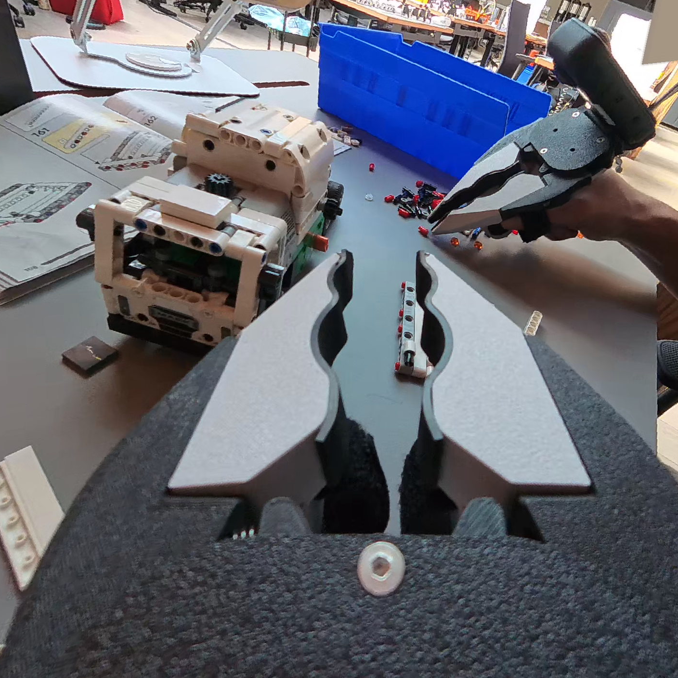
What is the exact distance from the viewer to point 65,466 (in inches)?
6.81

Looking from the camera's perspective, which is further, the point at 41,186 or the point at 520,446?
the point at 41,186

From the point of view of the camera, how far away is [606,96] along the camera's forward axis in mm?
235

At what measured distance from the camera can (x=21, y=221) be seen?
255 mm

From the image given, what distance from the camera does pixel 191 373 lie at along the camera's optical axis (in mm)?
90

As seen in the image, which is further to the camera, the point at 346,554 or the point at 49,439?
the point at 49,439

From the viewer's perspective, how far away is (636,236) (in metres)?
0.299

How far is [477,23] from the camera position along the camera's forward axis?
345.4 cm

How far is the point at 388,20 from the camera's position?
2.594m

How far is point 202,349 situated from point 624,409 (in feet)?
0.869

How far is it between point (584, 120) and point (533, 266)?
0.131m

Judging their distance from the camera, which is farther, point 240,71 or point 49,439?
point 240,71

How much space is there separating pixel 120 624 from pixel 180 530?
0.50 inches

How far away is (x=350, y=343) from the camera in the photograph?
0.242 m

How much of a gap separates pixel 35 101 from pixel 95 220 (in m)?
0.256

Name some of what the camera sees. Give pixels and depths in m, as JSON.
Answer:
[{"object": "open instruction booklet", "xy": [25, 177], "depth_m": 0.286}, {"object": "blue bin", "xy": [425, 107], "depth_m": 0.435}]

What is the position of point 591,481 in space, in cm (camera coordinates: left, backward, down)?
(-4.2, -6.2, 2.3)

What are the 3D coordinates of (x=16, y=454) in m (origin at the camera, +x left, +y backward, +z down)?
(0.119, -0.170, 0.041)
